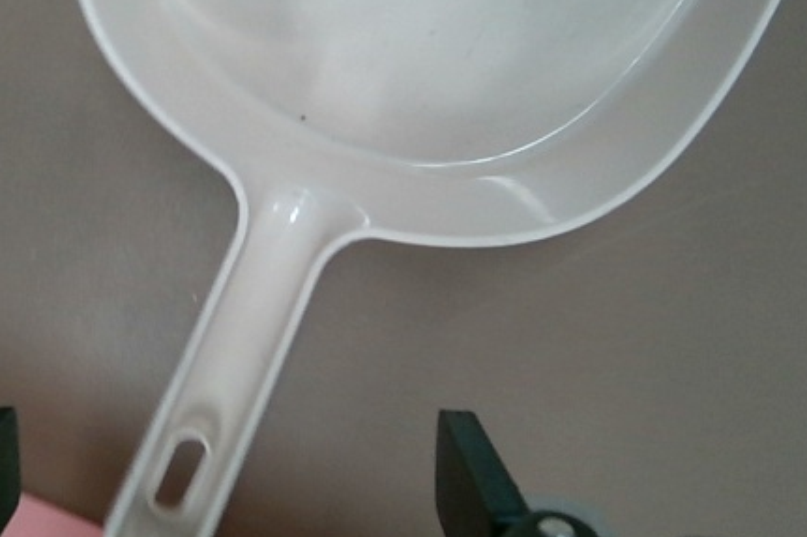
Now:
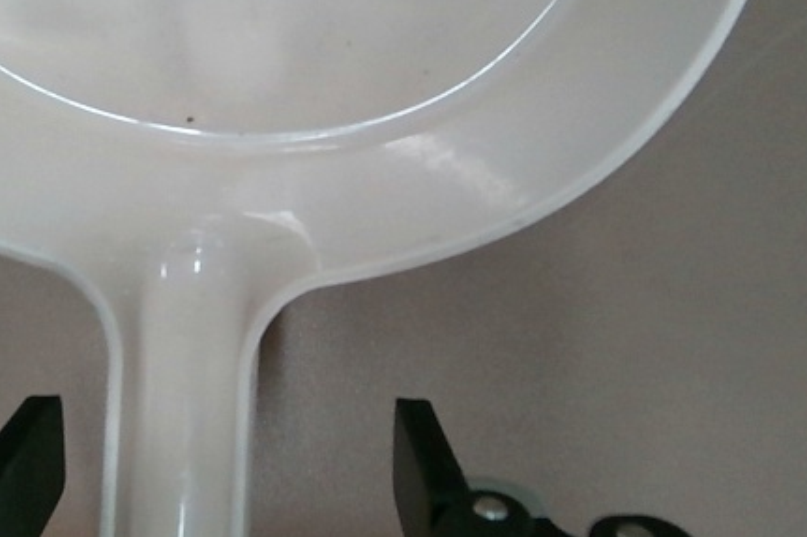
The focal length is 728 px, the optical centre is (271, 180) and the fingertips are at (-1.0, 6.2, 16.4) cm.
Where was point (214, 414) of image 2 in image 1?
[279, 300]
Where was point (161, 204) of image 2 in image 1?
[278, 167]
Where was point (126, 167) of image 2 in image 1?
[261, 136]
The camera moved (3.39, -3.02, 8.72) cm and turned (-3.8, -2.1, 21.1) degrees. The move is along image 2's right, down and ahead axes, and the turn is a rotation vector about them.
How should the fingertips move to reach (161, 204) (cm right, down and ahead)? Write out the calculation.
In image 1: (278, 167)
Lens distortion: small
With the camera's turn undone = (278, 167) rotated by (3.8, 2.1, -21.1) degrees = (290, 113)
Parallax in x = 290 - 161 = 129 px
Pixels from centre = 290 - 271 = 19 px
Depth = (focal length * move right - pixels from centre * move ahead) / parallax = (728 * 3.39 - 19 * 8.72) / 129 = (2467.92 - 165.68) / 129 = 2302.24 / 129 = 17.8 cm
Right of the camera = (x - centre x) * depth / focal length = (161 - 271) * 17.8 / 728 = -2.7 cm
Down from the camera = (y - centre y) * depth / focal length = (204 - 180) * 17.8 / 728 = 0.6 cm
Offset = (right, down, depth) - fingertips = (-2.7, 0.6, 17.8) - (-1.0, 6.2, 16.4) = (-1.7, -5.6, 1.4) cm
Between the fingers? no
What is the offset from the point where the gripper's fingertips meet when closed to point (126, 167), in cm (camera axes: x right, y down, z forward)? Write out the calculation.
In image 1: (261, 136)
Lens distortion: small
With the camera's turn undone = (261, 136) rotated by (3.8, 2.1, -21.1) degrees = (263, 90)
Parallax in x = 263 - 126 = 137 px
Pixels from centre = 263 - 271 = -8 px
Depth = (focal length * move right - pixels from centre * move ahead) / parallax = (728 * 3.39 - (-8) * 8.72) / 137 = (2467.92 - (-69.76)) / 137 = 2537.68 / 137 = 18.5 cm
Right of the camera = (x - centre x) * depth / focal length = (126 - 271) * 18.5 / 728 = -3.7 cm
Down from the camera = (y - centre y) * depth / focal length = (167 - 180) * 18.5 / 728 = -0.3 cm
Offset = (right, down, depth) - fingertips = (-3.7, -0.3, 18.5) - (-1.0, 6.2, 16.4) = (-2.7, -6.5, 2.1) cm
Between the fingers? no
